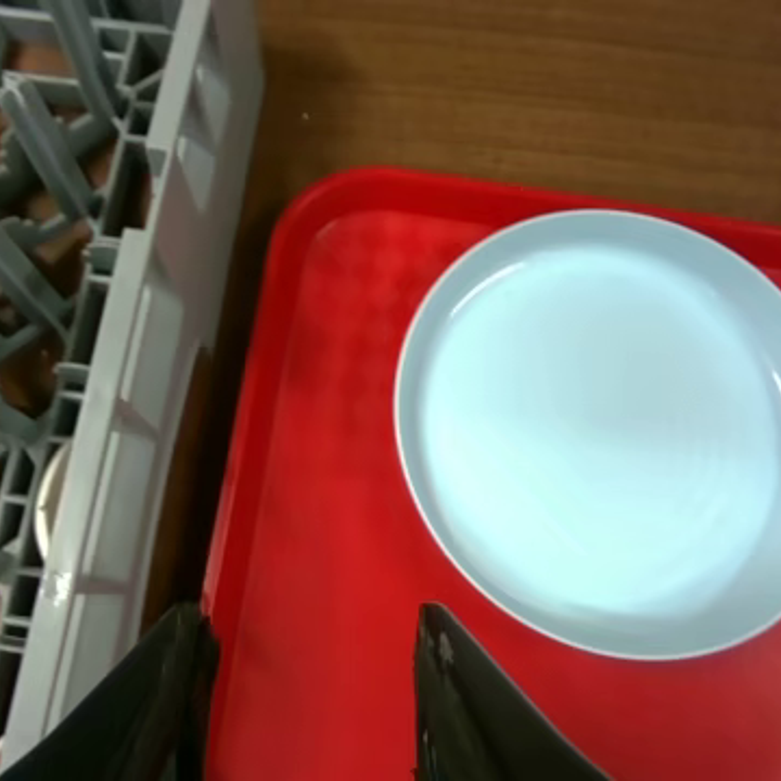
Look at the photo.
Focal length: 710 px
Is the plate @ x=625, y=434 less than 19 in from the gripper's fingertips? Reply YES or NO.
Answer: YES
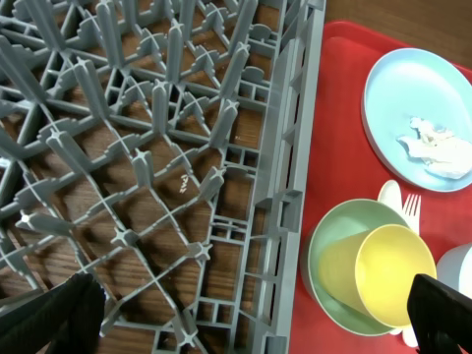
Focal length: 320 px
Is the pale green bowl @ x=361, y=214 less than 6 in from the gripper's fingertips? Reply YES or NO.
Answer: NO
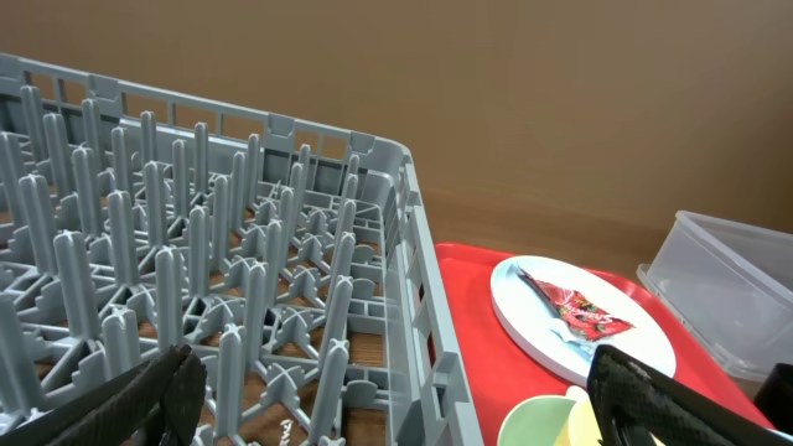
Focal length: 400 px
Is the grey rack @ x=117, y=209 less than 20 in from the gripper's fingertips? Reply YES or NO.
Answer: YES
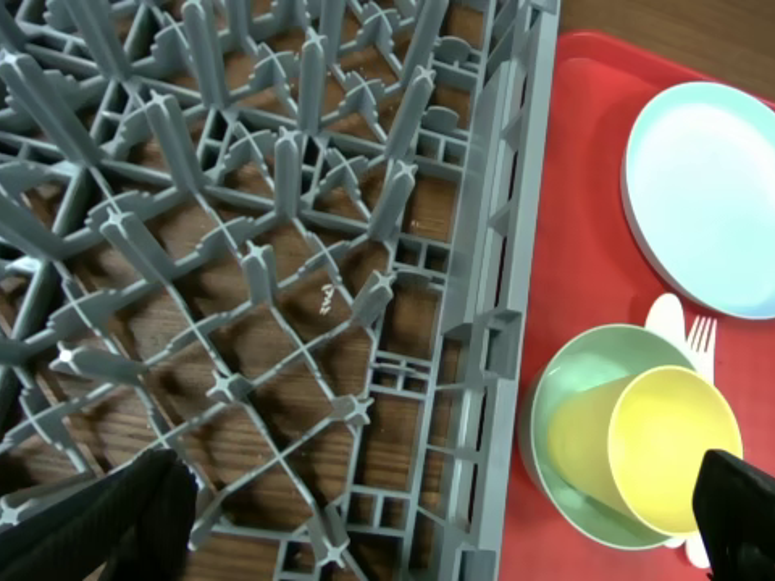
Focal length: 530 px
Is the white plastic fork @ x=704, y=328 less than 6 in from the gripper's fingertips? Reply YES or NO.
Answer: NO
